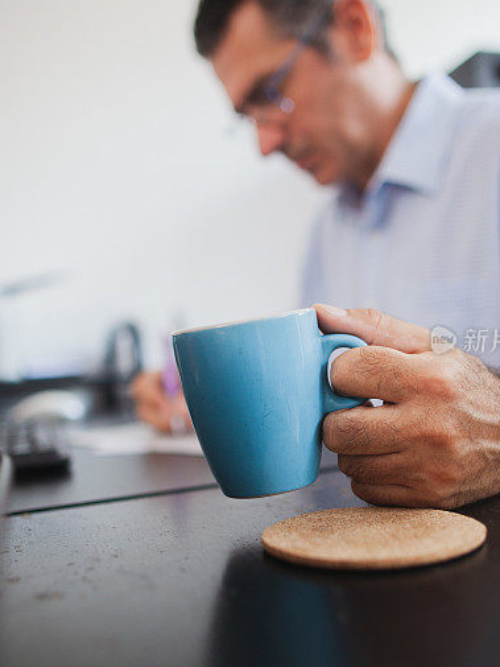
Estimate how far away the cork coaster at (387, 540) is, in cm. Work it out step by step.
Edge pixels: (260, 538), (486, 538)
Actual size ~ 12.0 cm
Size in the image = 486 - 260 = 226 px
Focal length ~ 680 px
Distance from the camera = focal length * actual size / size in the image = 680 * 12.0 / 226 = 36.1 cm
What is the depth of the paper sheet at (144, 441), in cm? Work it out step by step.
Edge pixels: (69, 437), (198, 440)
Actual size ~ 18.4 cm
Size in the image = sqrt((198 - 69)**2 + (440 - 437)**2) = 129 px
Distance from the camera = focal length * actual size / size in the image = 680 * 18.4 / 129 = 97.0 cm
